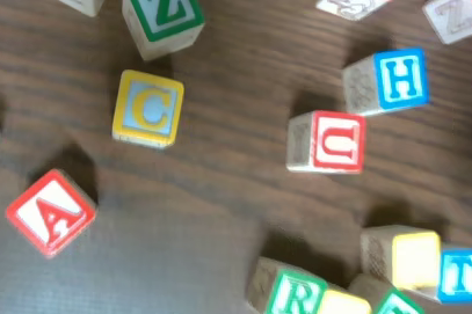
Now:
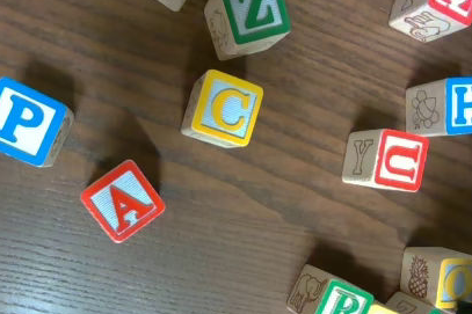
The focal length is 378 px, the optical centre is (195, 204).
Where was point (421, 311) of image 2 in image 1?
[381, 291]
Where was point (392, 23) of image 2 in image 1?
[318, 5]
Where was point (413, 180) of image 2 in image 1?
[353, 160]
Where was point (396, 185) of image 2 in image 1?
[336, 167]
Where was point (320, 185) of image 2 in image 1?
[265, 176]
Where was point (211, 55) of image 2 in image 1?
[135, 56]
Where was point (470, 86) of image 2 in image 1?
[400, 59]
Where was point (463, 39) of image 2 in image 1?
[393, 14]
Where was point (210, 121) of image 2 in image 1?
[132, 121]
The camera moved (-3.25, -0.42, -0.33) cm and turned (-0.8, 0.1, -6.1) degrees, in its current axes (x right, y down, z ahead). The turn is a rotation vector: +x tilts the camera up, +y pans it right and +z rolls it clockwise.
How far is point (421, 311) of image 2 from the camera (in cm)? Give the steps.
Match in image 1: (381, 291)
Lens distortion: small
Corrected for the turn = (381, 291) rotated by (0.8, -0.1, 6.1) degrees = (370, 305)
Disparity in x = 370 - 421 = -51 px
Pixels from centre = 370 - 195 = 175 px
Depth = (focal length * move right - pixels from centre * move ahead) / disparity = (378 * (-3.25) - 175 * (-0.33)) / (-51) = (-1228.5 - (-57.75)) / (-51) = -1170.75 / (-51) = 23.0 cm
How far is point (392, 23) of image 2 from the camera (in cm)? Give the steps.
Match in image 1: (318, 5)
Lens distortion: small
Corrected for the turn = (318, 5) rotated by (0.8, -0.1, 6.1) degrees = (339, 13)
Disparity in x = 339 - 392 = -53 px
Pixels from centre = 339 - 195 = 144 px
Depth = (focal length * move right - pixels from centre * move ahead) / disparity = (378 * (-3.25) - 144 * (-0.33)) / (-53) = (-1228.5 - (-47.52)) / (-53) = -1180.98 / (-53) = 22.3 cm
